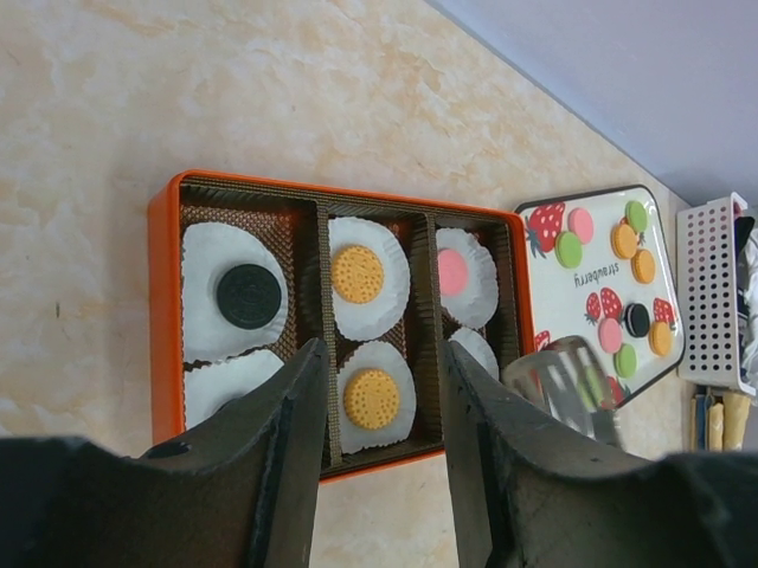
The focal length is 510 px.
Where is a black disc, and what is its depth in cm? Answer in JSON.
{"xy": [246, 289], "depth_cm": 35.9}
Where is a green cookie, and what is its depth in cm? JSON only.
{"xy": [567, 241], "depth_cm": 61.3}
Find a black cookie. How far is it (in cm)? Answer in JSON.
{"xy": [637, 314], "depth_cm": 69.3}
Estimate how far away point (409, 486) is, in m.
0.440
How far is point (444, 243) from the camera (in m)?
0.483
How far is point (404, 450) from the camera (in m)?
0.393
